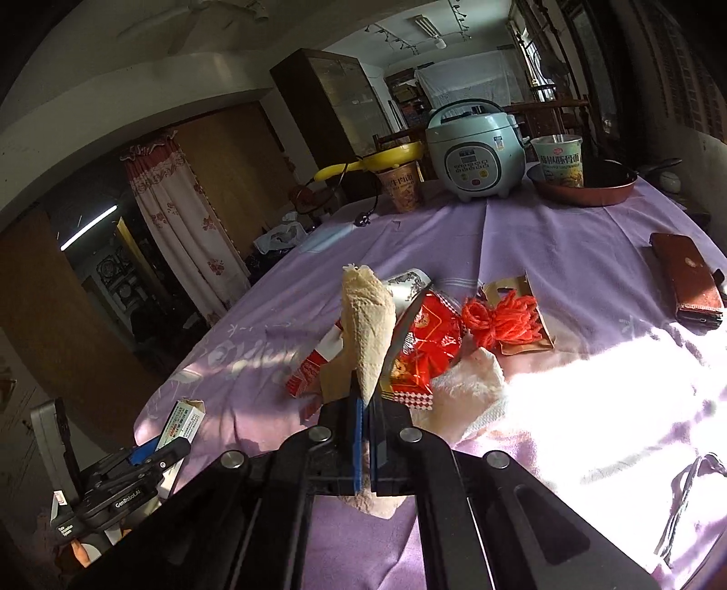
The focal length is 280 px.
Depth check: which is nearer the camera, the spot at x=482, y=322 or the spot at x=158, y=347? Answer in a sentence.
The spot at x=482, y=322 is nearer.
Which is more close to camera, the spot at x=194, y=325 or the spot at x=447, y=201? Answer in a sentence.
The closer one is the spot at x=447, y=201.
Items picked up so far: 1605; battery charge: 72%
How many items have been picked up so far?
1605 items
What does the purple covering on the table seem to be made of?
It seems to be made of fabric.
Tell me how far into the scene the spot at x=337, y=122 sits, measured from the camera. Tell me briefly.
Approximately 2024 mm.
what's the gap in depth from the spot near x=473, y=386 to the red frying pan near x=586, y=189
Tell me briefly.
156 mm behind.
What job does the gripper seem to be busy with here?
Clearing litter off a table
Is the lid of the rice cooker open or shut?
The rice cooker's lid is shut.
